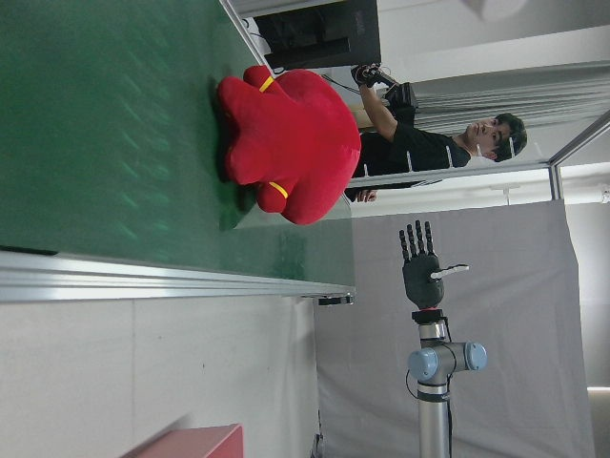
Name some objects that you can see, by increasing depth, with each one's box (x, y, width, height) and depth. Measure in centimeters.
- red plush toy: [217, 66, 143, 158]; 40.7 cm
- black monitor: [254, 0, 127, 70]; 121.7 cm
- gray curtain: [315, 201, 280, 257]; 155.5 cm

